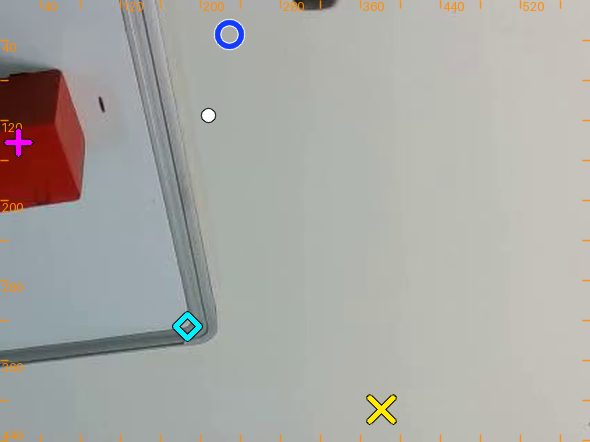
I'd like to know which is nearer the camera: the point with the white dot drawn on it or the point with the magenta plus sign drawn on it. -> The point with the magenta plus sign drawn on it.
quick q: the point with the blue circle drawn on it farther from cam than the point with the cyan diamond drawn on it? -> Nope.
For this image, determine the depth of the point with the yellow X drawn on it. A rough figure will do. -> About 69 centimetres.
